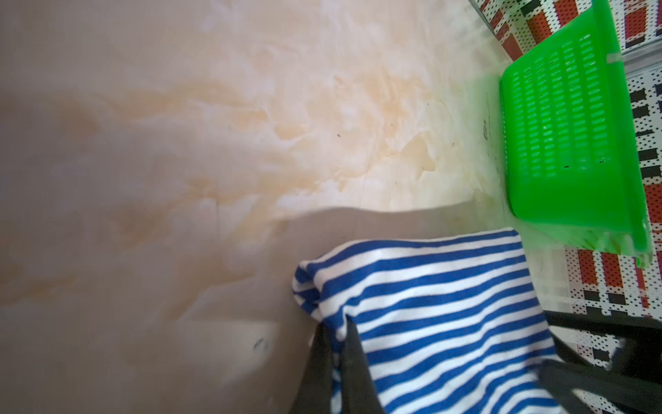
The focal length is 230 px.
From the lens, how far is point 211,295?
78 mm

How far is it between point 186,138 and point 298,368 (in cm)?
9.1

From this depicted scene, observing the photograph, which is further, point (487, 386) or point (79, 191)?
point (487, 386)

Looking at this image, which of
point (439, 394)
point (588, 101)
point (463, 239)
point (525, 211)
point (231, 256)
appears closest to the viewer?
point (231, 256)

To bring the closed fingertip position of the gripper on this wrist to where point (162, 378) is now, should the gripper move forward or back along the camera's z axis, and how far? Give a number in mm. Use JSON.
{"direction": "back", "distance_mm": 26}

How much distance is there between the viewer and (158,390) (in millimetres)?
67

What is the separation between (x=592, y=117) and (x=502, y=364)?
227 mm

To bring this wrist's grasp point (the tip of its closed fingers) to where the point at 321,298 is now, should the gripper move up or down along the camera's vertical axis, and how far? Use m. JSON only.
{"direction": "up", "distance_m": 0.020}

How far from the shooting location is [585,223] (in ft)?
0.75

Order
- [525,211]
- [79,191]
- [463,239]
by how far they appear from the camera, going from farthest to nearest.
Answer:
[525,211], [463,239], [79,191]

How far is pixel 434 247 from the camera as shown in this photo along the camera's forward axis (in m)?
0.13

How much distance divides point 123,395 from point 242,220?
0.05 metres

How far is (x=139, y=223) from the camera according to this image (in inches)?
2.68

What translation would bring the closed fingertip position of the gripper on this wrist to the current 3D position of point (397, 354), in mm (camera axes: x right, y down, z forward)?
(30, 15, 15)

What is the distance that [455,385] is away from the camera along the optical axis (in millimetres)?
123

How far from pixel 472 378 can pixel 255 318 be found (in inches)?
4.98

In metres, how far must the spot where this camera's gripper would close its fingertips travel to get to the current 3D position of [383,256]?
0.04

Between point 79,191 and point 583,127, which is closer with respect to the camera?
point 79,191

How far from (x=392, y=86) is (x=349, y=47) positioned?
3.9cm

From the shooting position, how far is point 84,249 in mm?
61

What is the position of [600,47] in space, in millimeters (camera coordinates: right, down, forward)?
(248, -137, 216)

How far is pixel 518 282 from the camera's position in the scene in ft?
0.54

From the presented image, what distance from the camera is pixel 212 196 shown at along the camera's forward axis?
0.08 meters

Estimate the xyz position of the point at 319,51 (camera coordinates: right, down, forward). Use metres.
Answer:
(-0.008, -0.073, 0.118)

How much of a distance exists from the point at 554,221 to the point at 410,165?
0.21 metres

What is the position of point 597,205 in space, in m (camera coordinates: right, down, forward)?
(0.239, 0.001, 0.211)

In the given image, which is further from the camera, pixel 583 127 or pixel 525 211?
pixel 525 211
